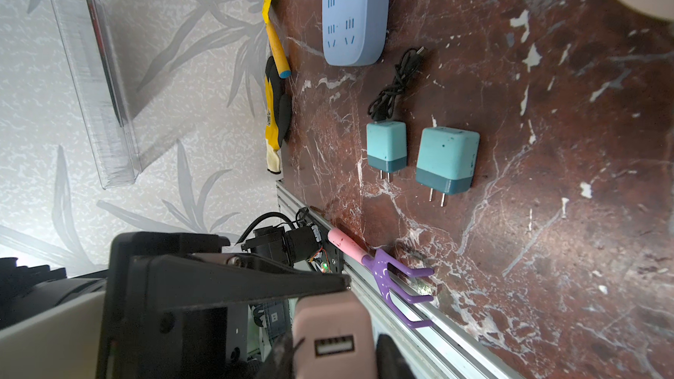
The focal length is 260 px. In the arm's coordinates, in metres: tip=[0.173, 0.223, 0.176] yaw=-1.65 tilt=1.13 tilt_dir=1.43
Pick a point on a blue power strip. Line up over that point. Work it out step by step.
Blue power strip: at (356, 15)
Where the gripper would land: (567, 234)
Offset right in the image ~ -0.205 m
Offset up in the image ~ 0.137 m
Image right, in the arm's axes = (cos(yaw), sin(yaw)) = (cos(-1.65), sin(-1.65)) = (-0.079, -0.997)
Image up, in the arm's axes = (-sin(yaw), cos(yaw)) = (0.997, -0.079)
Move = offset right * image right + offset up * image up = -0.205 * (-0.079, -0.997) + 0.137 * (0.997, -0.079) = (0.153, 0.194) m
New position = tip + move = (0.173, 0.223) + (0.153, 0.194) = (0.326, 0.417) m
Distance to move = sqrt(0.153**2 + 0.194**2) = 0.247 m
Lined up to begin with (within 0.02 m)? 0.247 >= 0.02, so no
